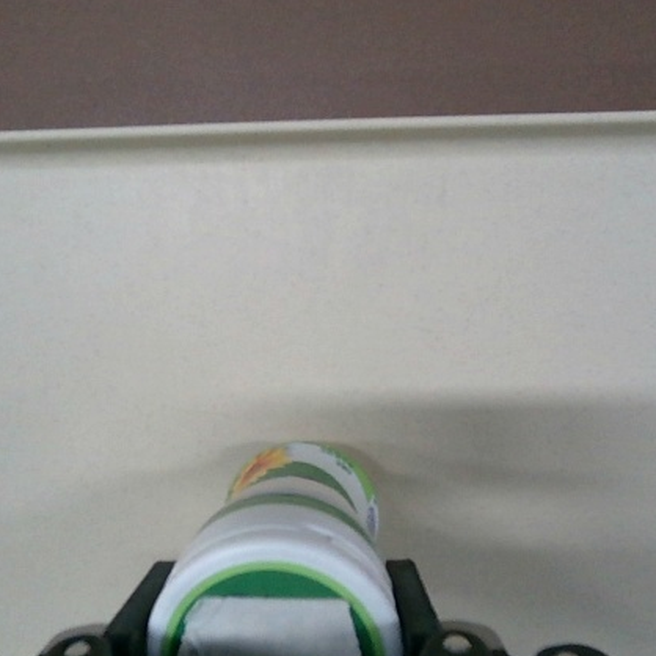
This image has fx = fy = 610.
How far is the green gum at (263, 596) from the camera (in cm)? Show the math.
Actual span ≈ 4.8 cm
Endpoints: (159, 596), (394, 596)
Apparent span = 394 - 159 = 235 px
Distance = focal length × actual span / apparent span = 610 × 4.8 / 235 = 12.5 cm
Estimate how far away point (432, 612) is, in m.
0.120
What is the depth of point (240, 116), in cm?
20.9
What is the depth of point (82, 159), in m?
0.212
